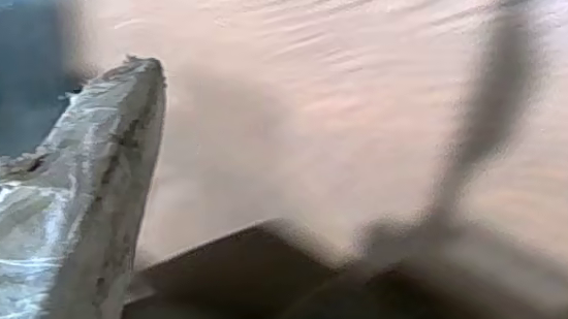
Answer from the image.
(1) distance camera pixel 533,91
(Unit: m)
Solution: 0.326 metres
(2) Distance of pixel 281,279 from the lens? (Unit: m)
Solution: 0.516 metres
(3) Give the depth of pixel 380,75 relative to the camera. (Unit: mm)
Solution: 387 millimetres
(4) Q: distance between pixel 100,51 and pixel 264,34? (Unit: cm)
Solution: 20.2 centimetres
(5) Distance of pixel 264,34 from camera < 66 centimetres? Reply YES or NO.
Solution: YES
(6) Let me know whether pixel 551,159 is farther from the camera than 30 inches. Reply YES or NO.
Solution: NO
